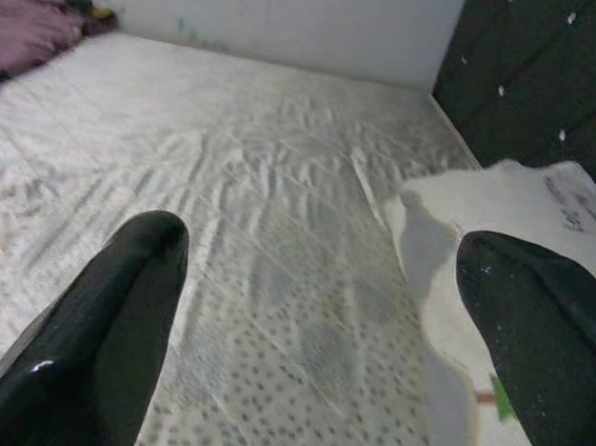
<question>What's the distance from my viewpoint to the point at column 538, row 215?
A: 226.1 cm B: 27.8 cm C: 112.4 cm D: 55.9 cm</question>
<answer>D</answer>
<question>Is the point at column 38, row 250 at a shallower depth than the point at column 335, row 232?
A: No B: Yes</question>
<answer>B</answer>
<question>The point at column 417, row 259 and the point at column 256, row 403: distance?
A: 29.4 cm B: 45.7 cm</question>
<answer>A</answer>
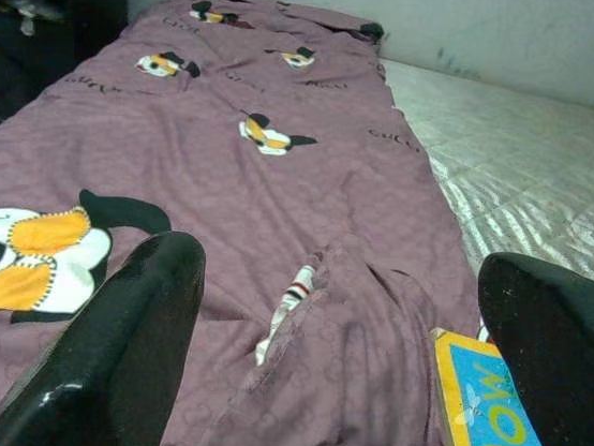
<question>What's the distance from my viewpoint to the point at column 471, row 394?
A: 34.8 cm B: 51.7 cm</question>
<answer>A</answer>
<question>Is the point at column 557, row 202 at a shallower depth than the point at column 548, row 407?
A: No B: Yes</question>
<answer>A</answer>
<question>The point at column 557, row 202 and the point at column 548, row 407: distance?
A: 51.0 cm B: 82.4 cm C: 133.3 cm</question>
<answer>B</answer>
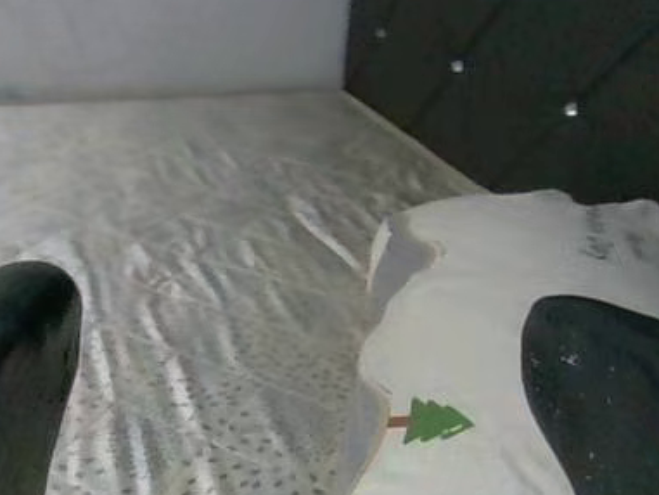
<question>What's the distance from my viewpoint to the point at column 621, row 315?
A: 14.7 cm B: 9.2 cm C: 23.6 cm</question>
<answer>B</answer>
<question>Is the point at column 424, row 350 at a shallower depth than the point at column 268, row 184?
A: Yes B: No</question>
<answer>A</answer>
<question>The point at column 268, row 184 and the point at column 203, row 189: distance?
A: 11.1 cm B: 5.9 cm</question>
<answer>A</answer>
